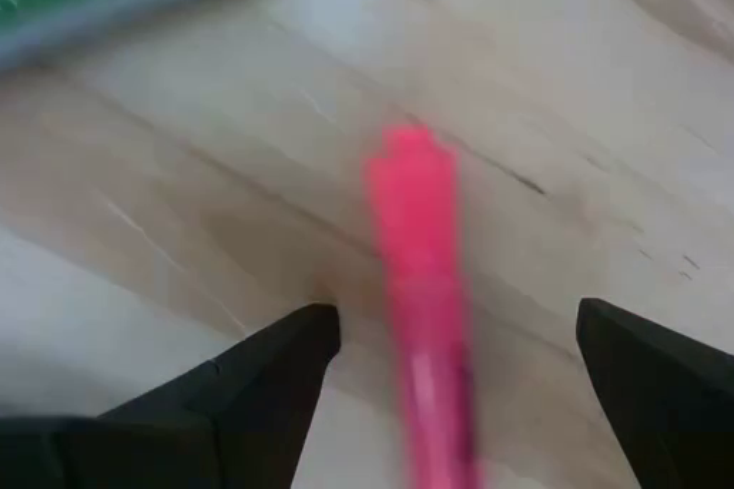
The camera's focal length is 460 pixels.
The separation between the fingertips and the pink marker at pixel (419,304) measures 0.016 meters.
